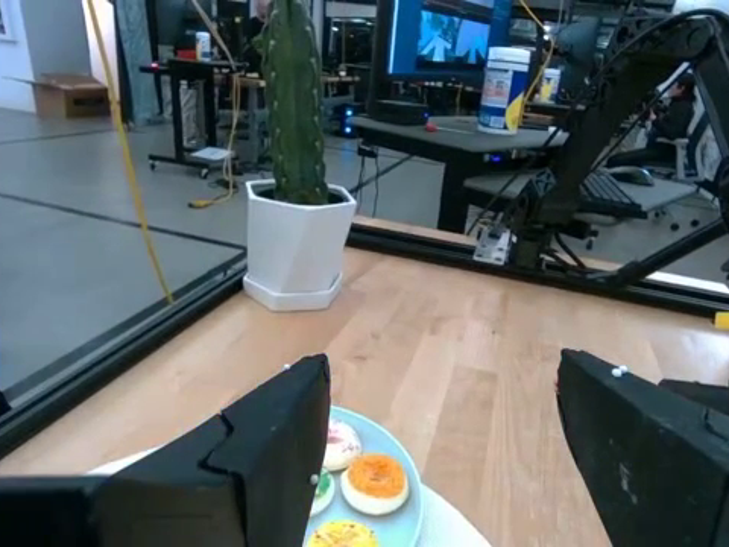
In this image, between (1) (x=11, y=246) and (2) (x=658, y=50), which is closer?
(2) (x=658, y=50)

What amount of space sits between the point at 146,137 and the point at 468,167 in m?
4.83

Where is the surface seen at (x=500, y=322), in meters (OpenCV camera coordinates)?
(0.179, 0.065, 0.637)

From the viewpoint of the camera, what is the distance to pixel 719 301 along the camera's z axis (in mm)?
725

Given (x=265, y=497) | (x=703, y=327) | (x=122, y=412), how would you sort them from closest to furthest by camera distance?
1. (x=265, y=497)
2. (x=122, y=412)
3. (x=703, y=327)

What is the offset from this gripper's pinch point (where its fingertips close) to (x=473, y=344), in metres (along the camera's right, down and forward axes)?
(0.114, 0.065, 0.474)

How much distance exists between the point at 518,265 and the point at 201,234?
263.9 centimetres

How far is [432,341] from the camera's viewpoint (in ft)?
1.92

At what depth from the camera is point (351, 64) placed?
18.327 feet

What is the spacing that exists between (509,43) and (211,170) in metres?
3.28

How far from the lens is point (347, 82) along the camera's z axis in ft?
18.75

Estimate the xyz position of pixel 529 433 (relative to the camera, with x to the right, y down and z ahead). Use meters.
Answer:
(0.153, 0.148, 0.444)

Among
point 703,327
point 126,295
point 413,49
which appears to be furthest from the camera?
point 126,295

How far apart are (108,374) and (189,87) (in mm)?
4392

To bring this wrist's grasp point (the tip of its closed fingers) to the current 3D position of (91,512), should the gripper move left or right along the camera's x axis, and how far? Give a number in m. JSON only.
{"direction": "left", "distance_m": 0.037}

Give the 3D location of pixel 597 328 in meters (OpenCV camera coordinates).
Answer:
(0.315, 0.075, 0.643)

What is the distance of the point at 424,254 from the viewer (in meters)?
0.82

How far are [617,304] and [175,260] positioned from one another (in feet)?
8.07

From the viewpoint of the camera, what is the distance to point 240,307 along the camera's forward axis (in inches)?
24.61

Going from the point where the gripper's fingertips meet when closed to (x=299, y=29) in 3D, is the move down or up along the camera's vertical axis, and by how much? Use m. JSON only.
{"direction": "up", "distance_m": 0.281}

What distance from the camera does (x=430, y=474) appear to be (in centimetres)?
39.3

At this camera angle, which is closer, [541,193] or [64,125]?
[541,193]

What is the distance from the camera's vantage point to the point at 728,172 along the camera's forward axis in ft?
1.36

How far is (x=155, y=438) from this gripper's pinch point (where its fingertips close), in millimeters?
376

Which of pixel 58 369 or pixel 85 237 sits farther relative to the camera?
pixel 85 237

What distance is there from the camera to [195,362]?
51.4cm
